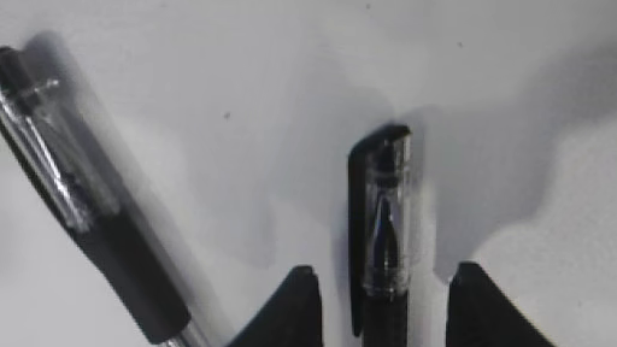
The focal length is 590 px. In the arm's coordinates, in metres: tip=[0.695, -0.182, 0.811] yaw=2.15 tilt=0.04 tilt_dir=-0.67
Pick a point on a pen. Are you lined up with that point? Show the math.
Pen: at (86, 204)
Spot straight below the gripper: (381, 267)
Error right in the picture: about -0.061 m
Error up in the picture: about 0.013 m
Picture right, in the arm's axes = (cos(yaw), sin(yaw)) = (cos(2.15), sin(2.15)) = (-0.547, 0.837)
Picture up, in the arm's axes = (-sin(yaw), cos(yaw)) = (-0.837, -0.547)
Move = error right * picture right + error up * picture up = -0.061 * (-0.547, 0.837) + 0.013 * (-0.837, -0.547) = (0.022, -0.058) m
Target = tip + move = (0.695, -0.182) + (0.022, -0.058) = (0.717, -0.240) m
Length of the move = sqrt(0.022^2 + (-0.058)^2) = 0.062 m
Lined up (within 0.02 m)? 0.062 >= 0.02, so no
